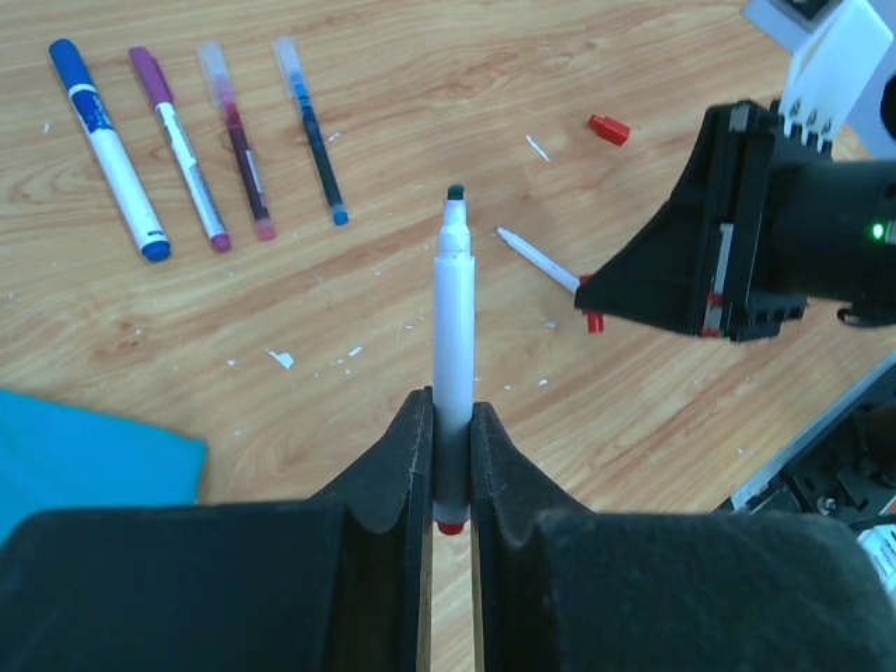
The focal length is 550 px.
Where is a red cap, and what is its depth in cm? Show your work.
Location: (613, 132)
Edge pixels: (589, 119), (628, 138)
Size in the image = √((628 - 589)² + (138 - 119)²) = 43 px
Actual size ≈ 3.5 cm
Depth = focal length · actual size / size in the image = 550 · 3.5 / 43 = 44.8 cm
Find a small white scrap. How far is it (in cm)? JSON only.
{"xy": [284, 357], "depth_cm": 31.7}
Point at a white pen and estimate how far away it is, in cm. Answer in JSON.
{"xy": [455, 265], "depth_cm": 11.6}
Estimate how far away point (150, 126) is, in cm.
33.2
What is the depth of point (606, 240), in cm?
41.9
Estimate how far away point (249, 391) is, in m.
0.306
